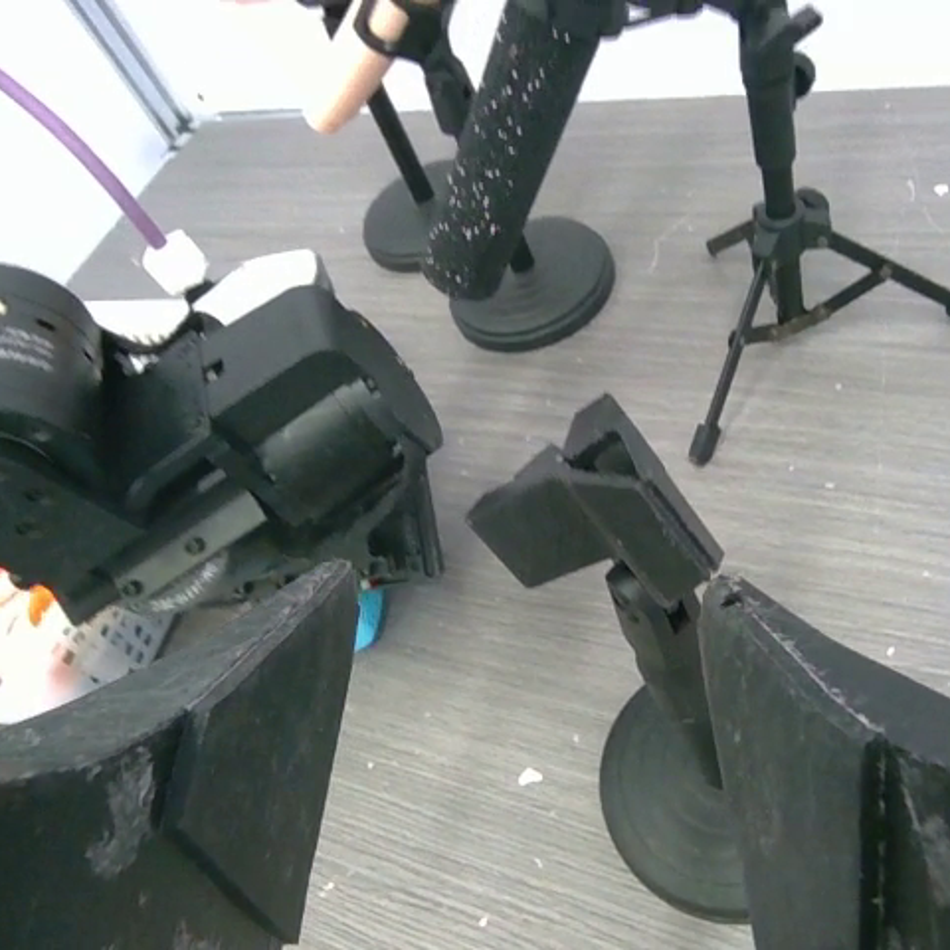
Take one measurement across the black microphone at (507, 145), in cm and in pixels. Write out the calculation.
True size ≈ 3.8 cm
Endpoints: (465, 126), (549, 165)
Apparent size = √((549 − 465)² + (165 − 126)²) = 93 px
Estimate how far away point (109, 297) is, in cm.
72.8
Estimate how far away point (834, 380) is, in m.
0.463
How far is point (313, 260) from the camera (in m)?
0.375
